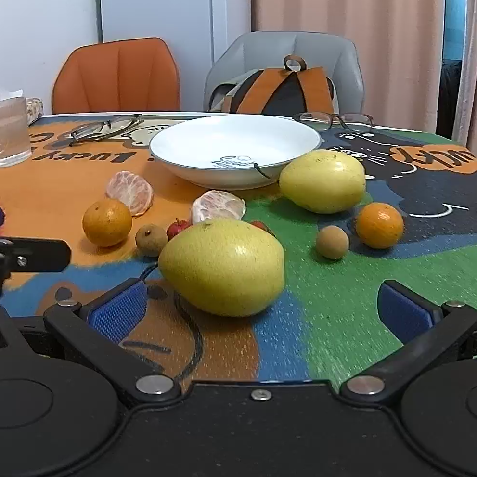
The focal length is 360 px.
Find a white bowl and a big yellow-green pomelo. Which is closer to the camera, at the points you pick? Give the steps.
White bowl: pixel (212, 152), depth: about 47.2 cm
Big yellow-green pomelo: pixel (225, 264), depth: about 19.7 cm
Comparison: 19.7 < 47.2
Answer: big yellow-green pomelo
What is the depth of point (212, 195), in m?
0.331
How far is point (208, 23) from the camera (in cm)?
118.4
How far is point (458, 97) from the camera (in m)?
1.516
